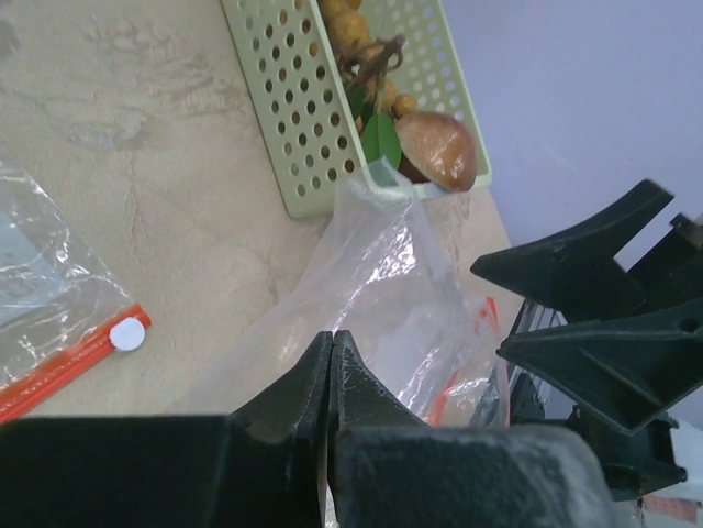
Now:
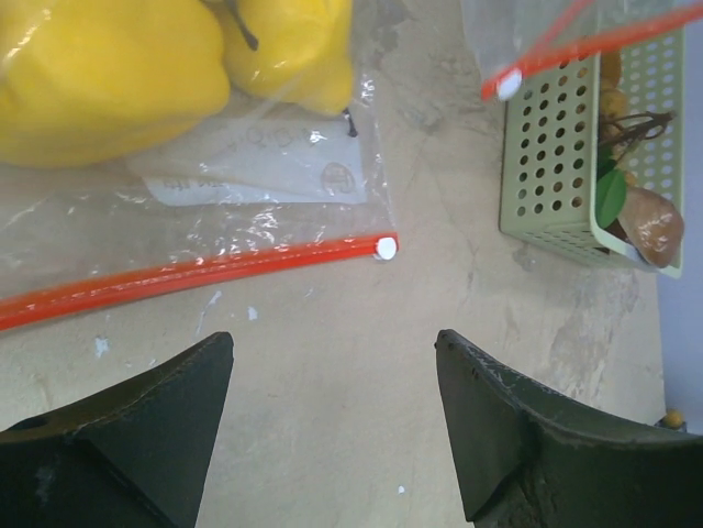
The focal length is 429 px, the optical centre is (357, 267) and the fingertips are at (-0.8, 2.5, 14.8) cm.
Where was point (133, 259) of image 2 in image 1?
out of view
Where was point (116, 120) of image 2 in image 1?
out of view
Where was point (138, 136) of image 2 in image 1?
out of view
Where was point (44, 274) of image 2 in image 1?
out of view
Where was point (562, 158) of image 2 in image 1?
[318, 117]
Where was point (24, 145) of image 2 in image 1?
out of view
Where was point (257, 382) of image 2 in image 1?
out of view
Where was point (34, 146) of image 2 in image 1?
out of view
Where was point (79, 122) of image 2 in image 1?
out of view
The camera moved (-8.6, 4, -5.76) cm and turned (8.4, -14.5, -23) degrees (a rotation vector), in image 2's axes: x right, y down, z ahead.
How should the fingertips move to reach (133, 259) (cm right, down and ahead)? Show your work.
Match in image 1: out of view, so can't triangulate
Depth ≈ 19.3 cm
Right of the camera = (x − centre x) × depth ÷ focal length = (133 − 357) × 19.3 ÷ 429 = -10.1 cm
Down from the camera = (y − centre y) × depth ÷ focal length = (259 − 267) × 19.3 ÷ 429 = -0.4 cm
From the fingertips = (right, down, depth) − fingertips = (-10.1, -0.4, 19.3) − (-0.8, 2.5, 14.8) = (-9.3, -2.9, 4.5) cm
Is that point where the fingertips would close? no
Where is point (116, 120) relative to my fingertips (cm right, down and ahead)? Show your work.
Match in image 1: out of view, so can't triangulate
Depth ≈ 14.2 cm
Right of the camera = (x − centre x) × depth ÷ focal length = (116 − 357) × 14.2 ÷ 429 = -8.0 cm
Down from the camera = (y − centre y) × depth ÷ focal length = (120 − 267) × 14.2 ÷ 429 = -4.9 cm
From the fingertips = (right, down, depth) − fingertips = (-8.0, -4.9, 14.2) − (-0.8, 2.5, 14.8) = (-7.2, -7.4, -0.6) cm
Is that point where the fingertips would close? no
